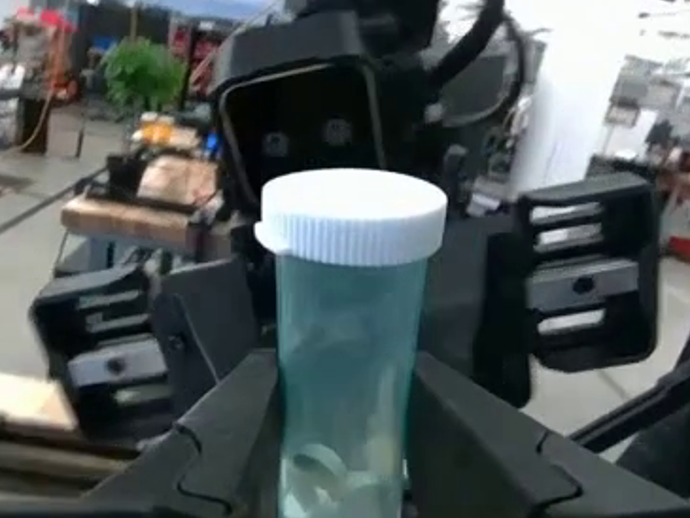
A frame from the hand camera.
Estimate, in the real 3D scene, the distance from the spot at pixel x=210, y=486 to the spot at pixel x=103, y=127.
620.8 cm

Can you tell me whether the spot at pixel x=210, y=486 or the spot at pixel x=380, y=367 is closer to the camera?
the spot at pixel x=210, y=486

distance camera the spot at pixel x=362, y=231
8.6 cm

